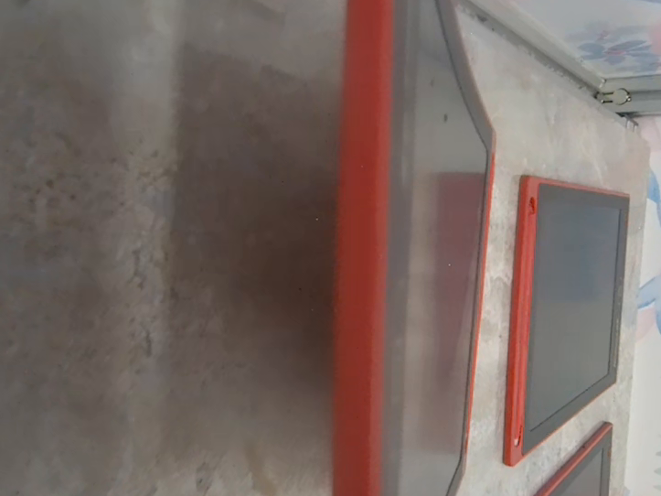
Estimate how far from the lens point (234,475) is.
(A) 26 centimeters
(B) 11 centimeters
(C) 17 centimeters
(C) 17 centimeters
Estimate how far from the lens point (559,442) is.
(A) 40 centimeters
(B) 23 centimeters
(A) 40 centimeters
Estimate how far from the lens point (494,448) is.
(A) 61 centimeters
(B) 119 centimeters
(C) 31 centimeters
(C) 31 centimeters
Estimate how far from the lens point (234,264) is.
(A) 16 centimeters
(B) 9 centimeters
(A) 16 centimeters
Estimate how far from the lens point (19,285) is.
(A) 12 centimeters
(B) 5 centimeters
(C) 3 centimeters
(D) 7 centimeters
(A) 12 centimeters
